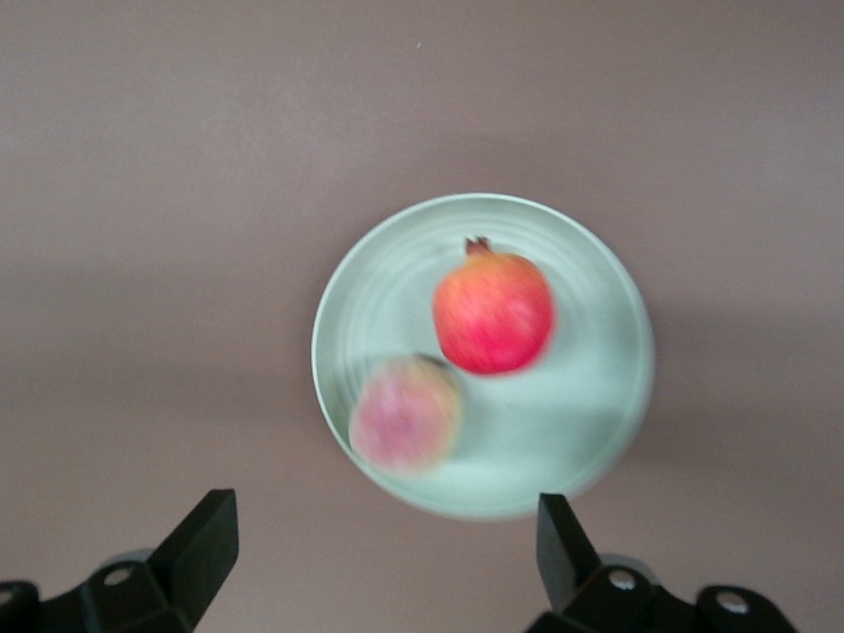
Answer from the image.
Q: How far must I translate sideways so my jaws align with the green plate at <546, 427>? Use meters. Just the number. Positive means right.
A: +0.10
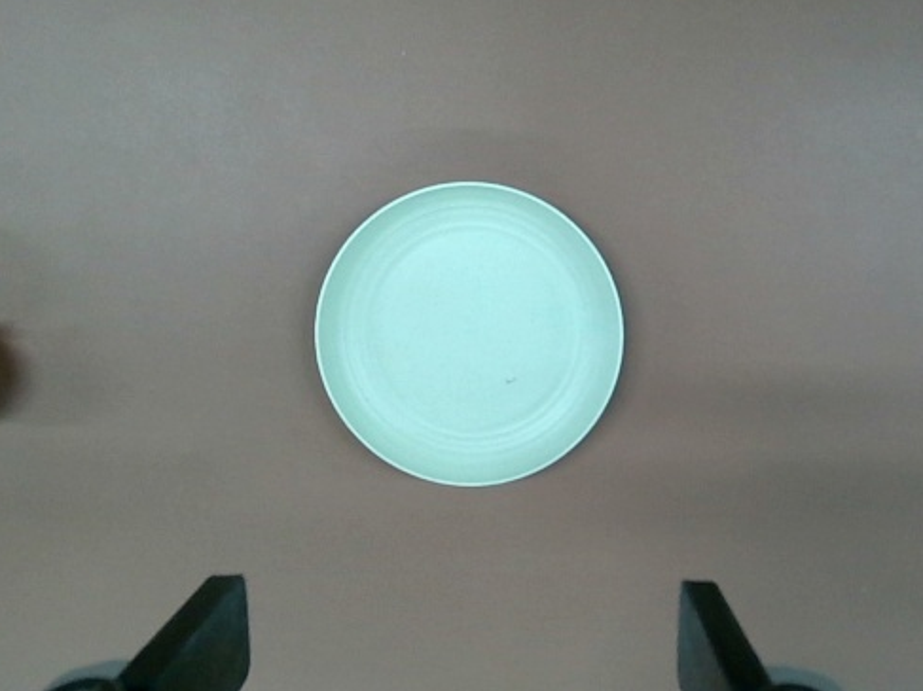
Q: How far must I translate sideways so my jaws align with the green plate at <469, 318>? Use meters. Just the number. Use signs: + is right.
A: -0.02
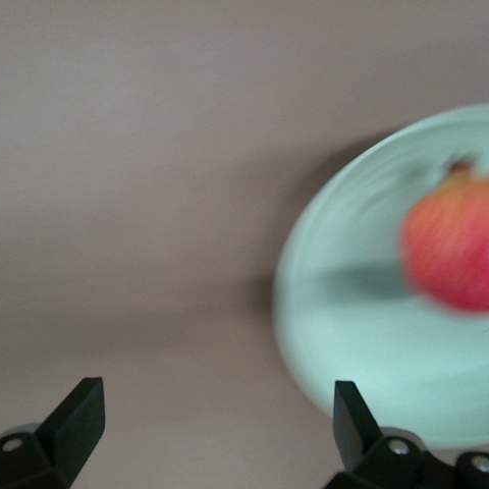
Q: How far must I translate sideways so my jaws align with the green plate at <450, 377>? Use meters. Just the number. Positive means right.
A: +0.16
